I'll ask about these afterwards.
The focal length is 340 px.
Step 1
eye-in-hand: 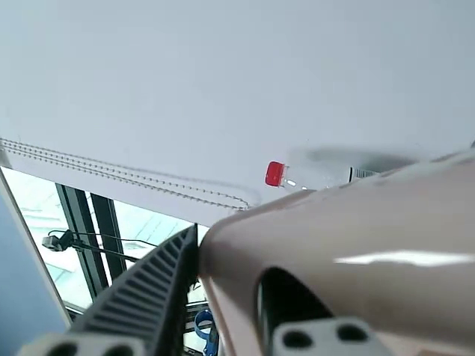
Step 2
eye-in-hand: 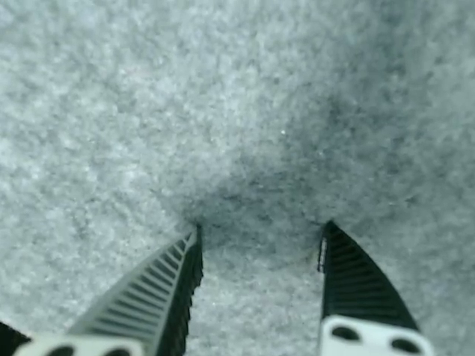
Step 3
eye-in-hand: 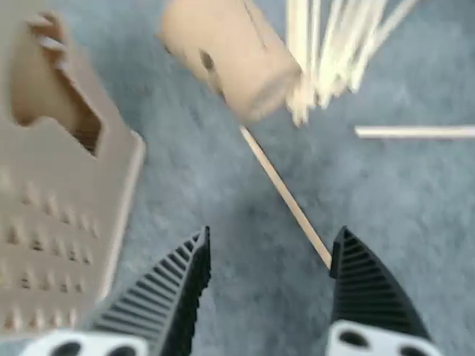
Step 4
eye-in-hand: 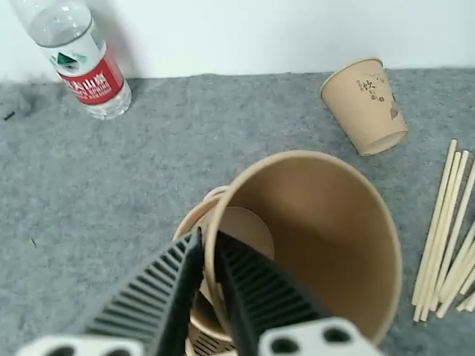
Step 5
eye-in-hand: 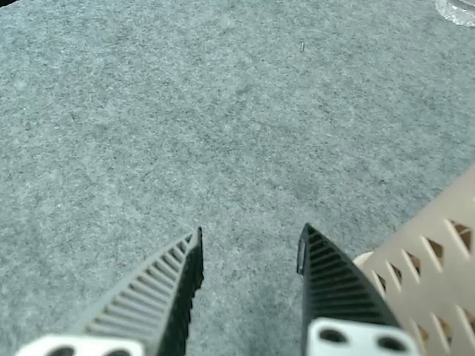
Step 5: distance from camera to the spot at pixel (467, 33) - 0.288 m
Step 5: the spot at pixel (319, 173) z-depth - 0.201 m
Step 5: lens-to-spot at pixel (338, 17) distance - 0.269 m
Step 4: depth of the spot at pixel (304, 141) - 0.397 m
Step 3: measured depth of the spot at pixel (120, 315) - 0.082 m
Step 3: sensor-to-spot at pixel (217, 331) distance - 0.189 m
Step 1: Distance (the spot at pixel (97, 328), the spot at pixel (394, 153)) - 0.364 m
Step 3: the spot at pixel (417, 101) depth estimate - 0.230 m
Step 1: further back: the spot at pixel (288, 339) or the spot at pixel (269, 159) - the spot at pixel (269, 159)
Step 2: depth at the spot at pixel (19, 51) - 0.084 m
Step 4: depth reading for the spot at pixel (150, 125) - 0.417 m
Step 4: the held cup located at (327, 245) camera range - 0.168 m
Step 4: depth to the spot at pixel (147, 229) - 0.359 m
